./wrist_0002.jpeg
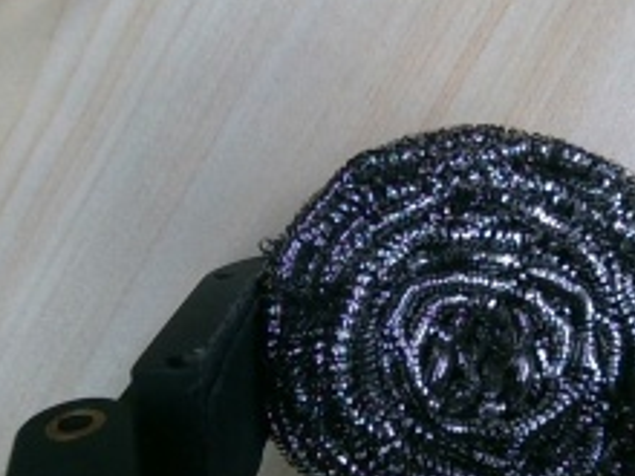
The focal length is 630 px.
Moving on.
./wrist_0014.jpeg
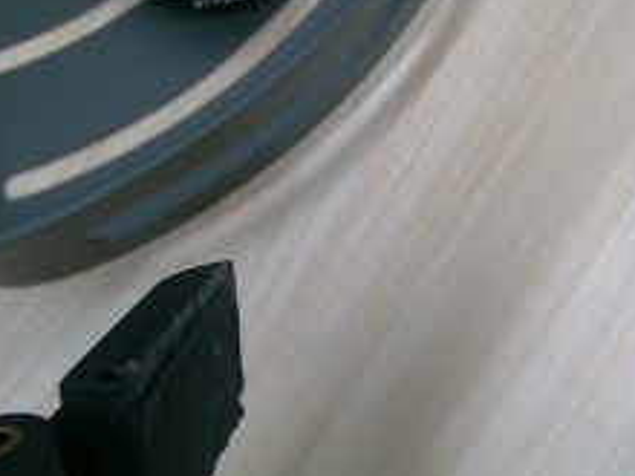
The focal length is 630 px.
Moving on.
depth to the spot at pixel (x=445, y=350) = 6.8 inches.
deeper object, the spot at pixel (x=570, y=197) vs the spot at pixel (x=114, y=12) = The spot at pixel (x=114, y=12).
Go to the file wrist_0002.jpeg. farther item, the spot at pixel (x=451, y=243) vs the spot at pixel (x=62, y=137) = The spot at pixel (x=62, y=137).
